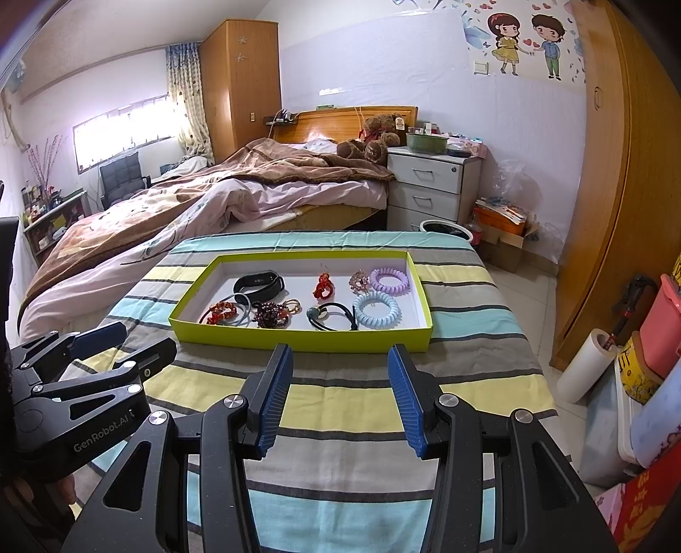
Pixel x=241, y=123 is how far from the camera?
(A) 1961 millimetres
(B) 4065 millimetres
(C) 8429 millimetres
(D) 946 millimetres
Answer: (A) 1961 millimetres
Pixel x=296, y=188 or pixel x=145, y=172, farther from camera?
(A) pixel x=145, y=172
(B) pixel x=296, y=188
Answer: (A) pixel x=145, y=172
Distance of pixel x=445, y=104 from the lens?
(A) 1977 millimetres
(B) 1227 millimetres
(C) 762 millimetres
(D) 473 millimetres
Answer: (B) 1227 millimetres
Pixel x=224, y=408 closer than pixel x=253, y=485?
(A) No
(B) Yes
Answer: (B) Yes
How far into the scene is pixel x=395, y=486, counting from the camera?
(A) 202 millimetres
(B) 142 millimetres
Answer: (B) 142 millimetres
